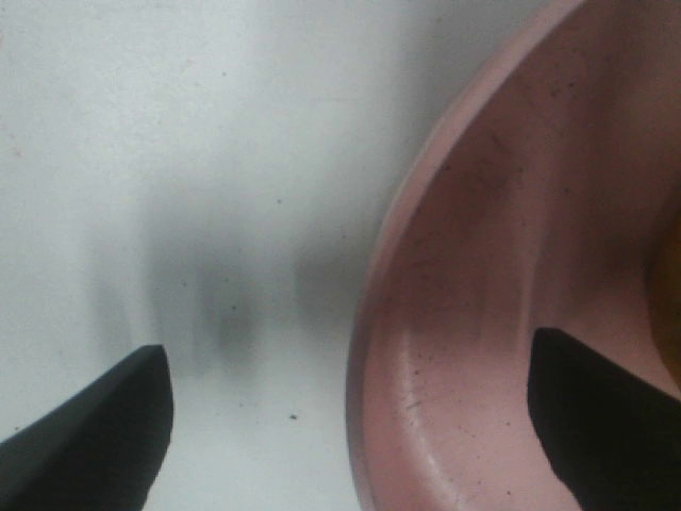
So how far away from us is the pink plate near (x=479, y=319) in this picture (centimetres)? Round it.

about 13 centimetres

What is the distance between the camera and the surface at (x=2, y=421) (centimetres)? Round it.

about 8 centimetres

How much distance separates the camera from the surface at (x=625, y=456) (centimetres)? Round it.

about 8 centimetres

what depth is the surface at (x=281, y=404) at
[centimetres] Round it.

about 14 centimetres

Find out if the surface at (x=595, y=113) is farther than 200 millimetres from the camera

no

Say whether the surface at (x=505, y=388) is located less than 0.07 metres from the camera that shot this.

no

